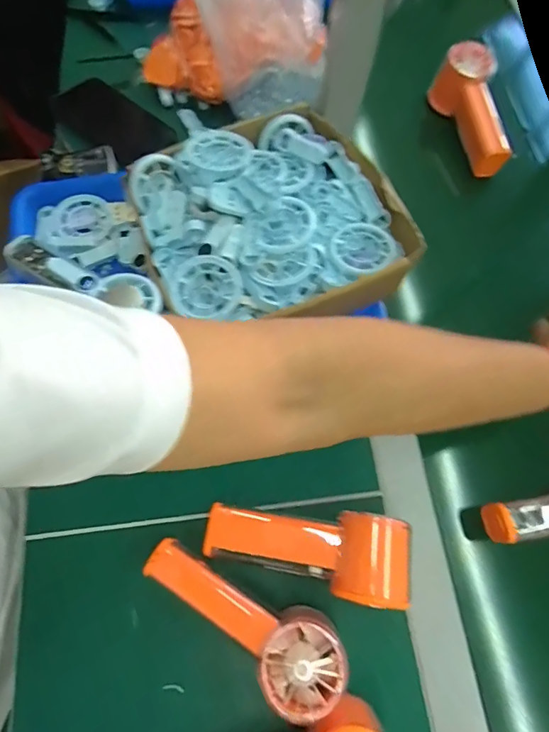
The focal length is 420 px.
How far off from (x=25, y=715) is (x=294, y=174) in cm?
47.6

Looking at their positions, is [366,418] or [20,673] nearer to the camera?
[366,418]

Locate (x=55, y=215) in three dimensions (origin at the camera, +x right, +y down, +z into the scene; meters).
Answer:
(-0.223, -0.153, 0.433)

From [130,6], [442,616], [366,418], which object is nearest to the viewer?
[366,418]

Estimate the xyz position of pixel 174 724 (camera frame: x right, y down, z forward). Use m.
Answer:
(-0.075, 0.269, 0.319)

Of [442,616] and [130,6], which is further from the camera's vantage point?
[130,6]

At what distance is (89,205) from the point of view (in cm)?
44.2

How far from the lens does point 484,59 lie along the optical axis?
18.93 inches

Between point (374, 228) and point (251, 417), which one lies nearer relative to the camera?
point (251, 417)

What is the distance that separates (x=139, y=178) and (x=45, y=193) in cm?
13.9

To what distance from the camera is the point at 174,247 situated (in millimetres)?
370

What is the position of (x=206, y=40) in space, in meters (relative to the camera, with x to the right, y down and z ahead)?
(-0.077, -0.368, 0.480)

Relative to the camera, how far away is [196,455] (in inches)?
7.38

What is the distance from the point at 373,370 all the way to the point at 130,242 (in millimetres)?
324

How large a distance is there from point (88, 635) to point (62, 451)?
0.28 m

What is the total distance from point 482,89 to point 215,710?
66.7 centimetres

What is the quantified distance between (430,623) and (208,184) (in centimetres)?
50.4

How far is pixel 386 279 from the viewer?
0.33 metres

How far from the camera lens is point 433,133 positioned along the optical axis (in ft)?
1.80

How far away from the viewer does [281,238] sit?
0.36 m

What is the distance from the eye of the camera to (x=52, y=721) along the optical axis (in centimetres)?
30.8

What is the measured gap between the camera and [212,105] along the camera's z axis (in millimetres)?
502

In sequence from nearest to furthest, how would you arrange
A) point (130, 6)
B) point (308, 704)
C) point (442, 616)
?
1. point (308, 704)
2. point (442, 616)
3. point (130, 6)
